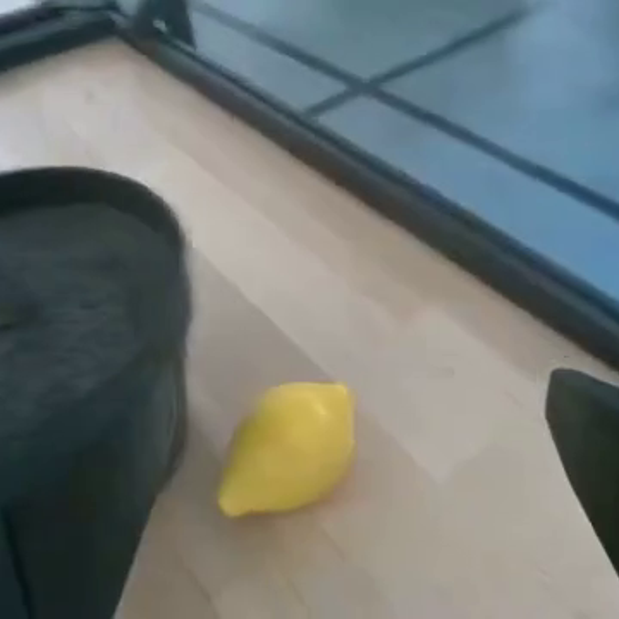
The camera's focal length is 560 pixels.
**Robot, how far forward along the gripper's axis is the black plant pot at (24,344) from your fingertips?**
75 millimetres

